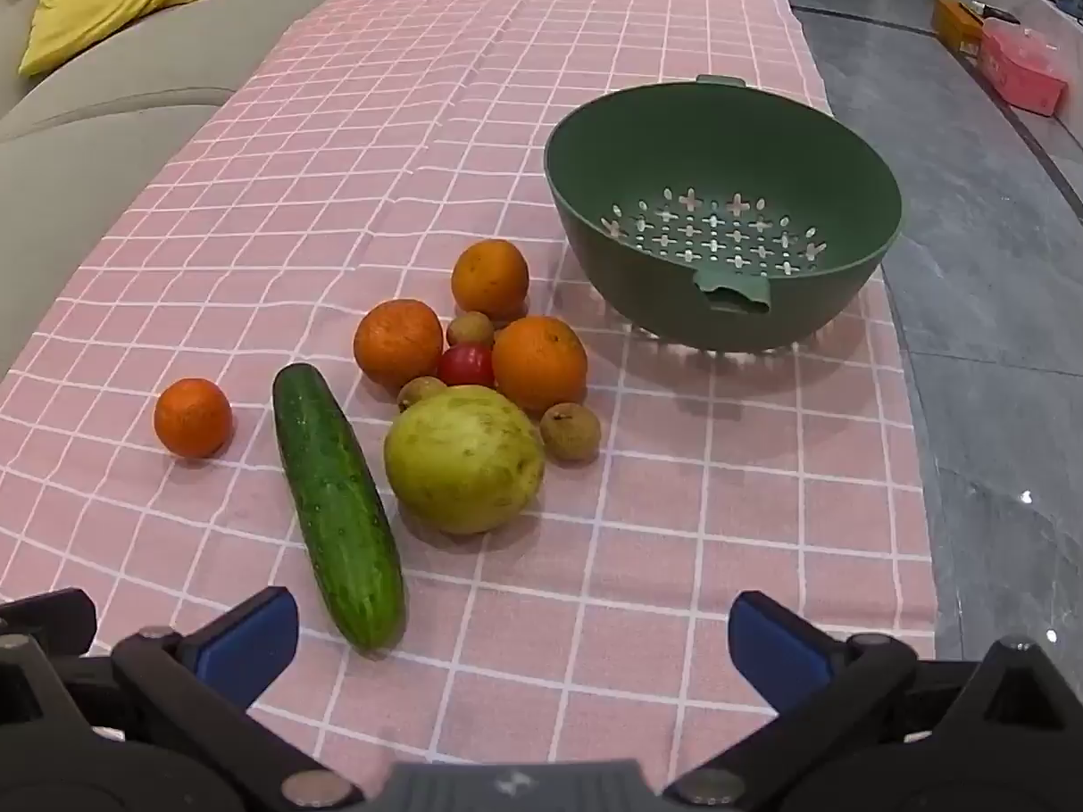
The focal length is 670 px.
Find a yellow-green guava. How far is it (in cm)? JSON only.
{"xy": [465, 458], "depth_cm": 25.6}
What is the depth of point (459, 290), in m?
0.365
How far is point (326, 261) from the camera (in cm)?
42.7
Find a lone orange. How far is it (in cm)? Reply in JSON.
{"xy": [192, 418], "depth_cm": 31.9}
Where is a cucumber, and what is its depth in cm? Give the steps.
Position in the image: (337, 501)
Edges: (298, 520), (379, 495)
Span in the image = √((379 - 298)² + (520 - 495)²) = 85 px
Actual span ≈ 3.7 cm
Depth = focal length × actual span / span in the image = 670 × 3.7 / 85 = 29.2 cm
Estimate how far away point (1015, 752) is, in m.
0.050
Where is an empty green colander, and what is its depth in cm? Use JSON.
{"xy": [721, 149], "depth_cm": 39.9}
